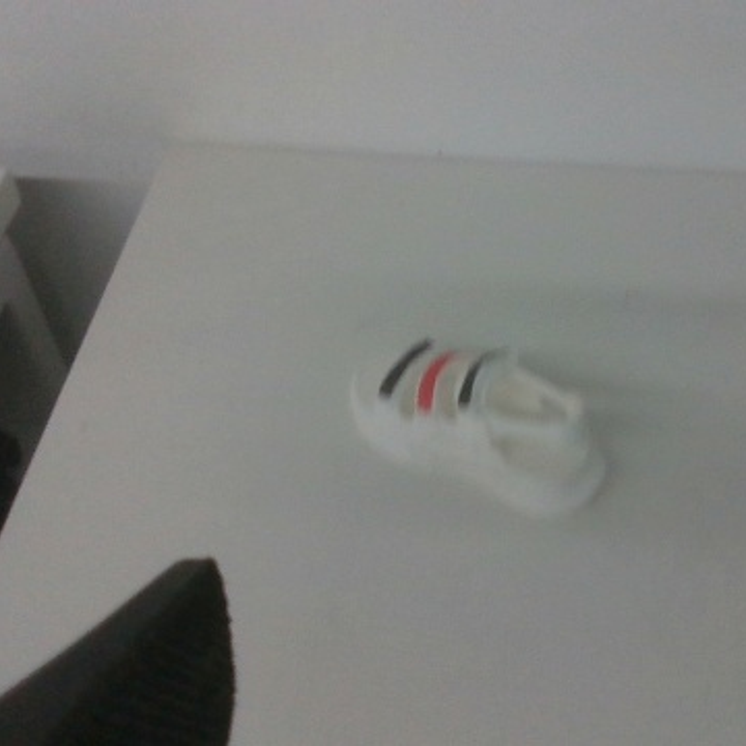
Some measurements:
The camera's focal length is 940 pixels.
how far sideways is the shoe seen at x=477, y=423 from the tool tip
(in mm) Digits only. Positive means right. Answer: -11
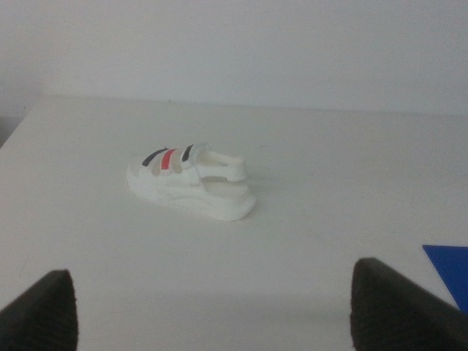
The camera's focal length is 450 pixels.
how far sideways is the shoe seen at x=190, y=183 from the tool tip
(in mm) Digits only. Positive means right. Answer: -14
